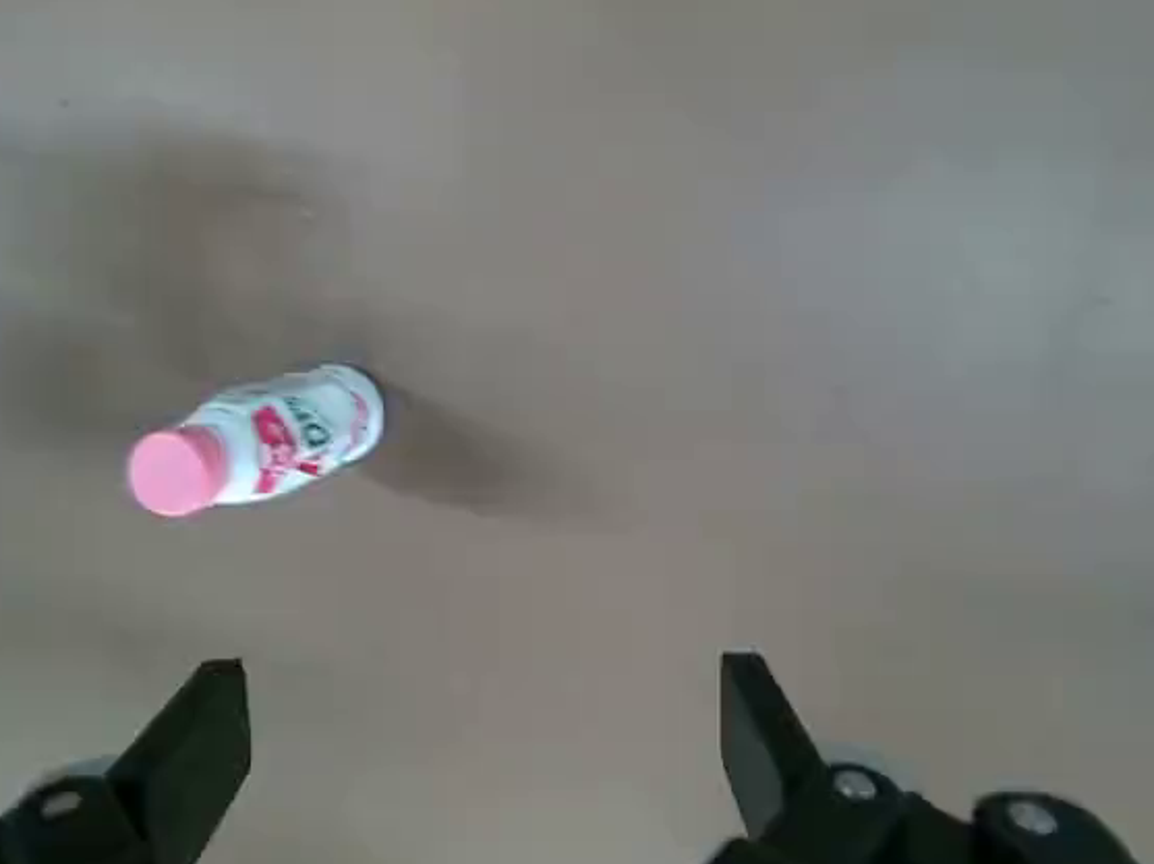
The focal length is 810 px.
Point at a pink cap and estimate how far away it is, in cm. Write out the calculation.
Location: (175, 465)
Edge pixels: (128, 481), (226, 463)
Apparent size = √((226 − 128)² + (481 − 463)²) = 100 px
Actual size ≈ 4.3 cm
Depth = focal length × actual size ÷ apparent size = 810 × 4.3 ÷ 100 = 34.8 cm
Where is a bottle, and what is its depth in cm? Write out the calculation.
Location: (272, 438)
Edge pixels: (241, 386), (269, 498)
Apparent size = √((269 − 241)² + (498 − 386)²) = 115 px
Actual size ≈ 6.0 cm
Depth = focal length × actual size ÷ apparent size = 810 × 6.0 ÷ 115 = 42.3 cm
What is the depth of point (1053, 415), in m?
0.480
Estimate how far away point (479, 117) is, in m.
0.517
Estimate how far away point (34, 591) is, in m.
0.607
